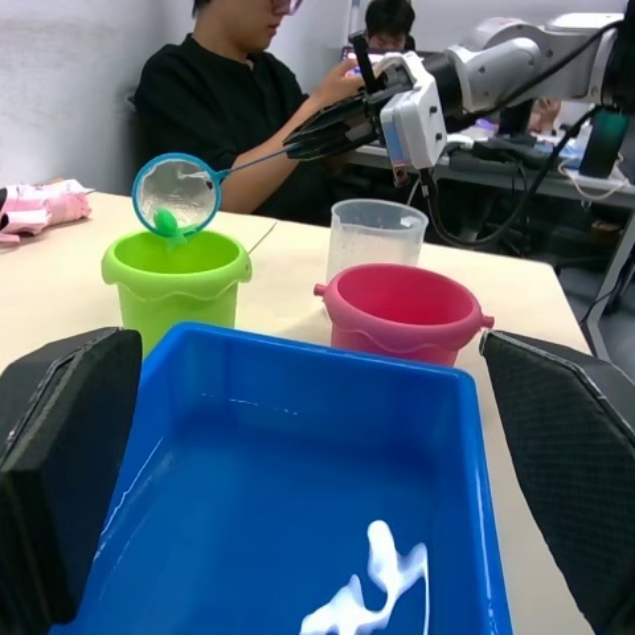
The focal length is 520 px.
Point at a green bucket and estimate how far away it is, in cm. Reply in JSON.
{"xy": [185, 283], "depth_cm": 37.3}
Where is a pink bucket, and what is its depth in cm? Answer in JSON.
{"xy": [423, 311], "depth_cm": 42.1}
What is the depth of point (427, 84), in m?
0.366
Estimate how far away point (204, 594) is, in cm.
25.3
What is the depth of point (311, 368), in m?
0.333
